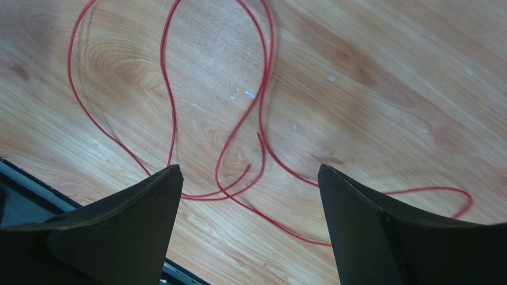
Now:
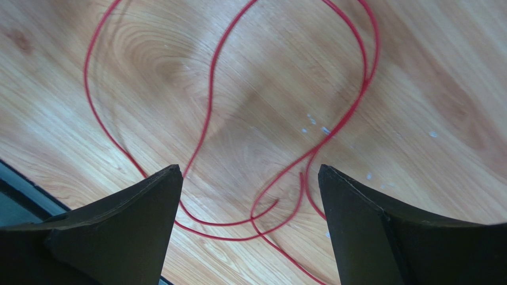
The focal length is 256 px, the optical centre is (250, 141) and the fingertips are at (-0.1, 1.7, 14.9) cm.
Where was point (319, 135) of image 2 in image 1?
[245, 100]
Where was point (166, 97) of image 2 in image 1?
[127, 92]
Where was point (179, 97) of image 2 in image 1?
[136, 90]
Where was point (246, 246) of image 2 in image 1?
[220, 212]
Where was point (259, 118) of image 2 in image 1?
[197, 95]
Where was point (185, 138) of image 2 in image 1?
[148, 123]
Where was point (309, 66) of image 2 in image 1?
[219, 44]
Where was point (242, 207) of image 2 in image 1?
[206, 176]
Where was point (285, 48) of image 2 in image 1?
[197, 34]
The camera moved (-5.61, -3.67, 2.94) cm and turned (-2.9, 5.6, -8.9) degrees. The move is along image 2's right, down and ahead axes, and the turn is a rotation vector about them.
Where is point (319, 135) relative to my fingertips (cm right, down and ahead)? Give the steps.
In image 1: (245, 100)
Lens distortion: small
With the camera's turn undone = (245, 100) rotated by (2.9, -5.6, 8.9) degrees = (227, 84)
Parallax in x = 227 - 319 = -92 px
Pixels from centre = 227 - 250 = -23 px
Depth = (focal length * move right - pixels from centre * move ahead) / parallax = (256 * (-5.61) - (-23) * 2.94) / (-92) = (-1436.16 - (-67.62)) / (-92) = -1368.54 / (-92) = 14.9 cm
Right of the camera = (x - centre x) * depth / focal length = (319 - 250) * 14.9 / 256 = 4.0 cm
Down from the camera = (y - centre y) * depth / focal length = (135 - 141) * 14.9 / 256 = -0.3 cm
From the fingertips = (right, down, depth) - fingertips = (4.0, -0.3, 14.9) - (-0.1, 1.7, 14.9) = (4.1, -2.0, 0.0) cm
Is that point where the fingertips would close? no
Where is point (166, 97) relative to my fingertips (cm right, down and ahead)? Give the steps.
In image 1: (127, 92)
Lens distortion: small
With the camera's turn undone = (127, 92) rotated by (2.9, -5.6, 8.9) degrees = (104, 54)
Parallax in x = 104 - 166 = -62 px
Pixels from centre = 104 - 250 = -146 px
Depth = (focal length * move right - pixels from centre * move ahead) / parallax = (256 * (-5.61) - (-146) * 2.94) / (-62) = (-1436.16 - (-429.24)) / (-62) = -1006.92 / (-62) = 16.2 cm
Right of the camera = (x - centre x) * depth / focal length = (166 - 250) * 16.2 / 256 = -5.3 cm
Down from the camera = (y - centre y) * depth / focal length = (97 - 141) * 16.2 / 256 = -2.8 cm
From the fingertips = (right, down, depth) - fingertips = (-5.3, -2.8, 16.2) - (-0.1, 1.7, 14.9) = (-5.2, -4.5, 1.3) cm
Is that point where the fingertips would close? no
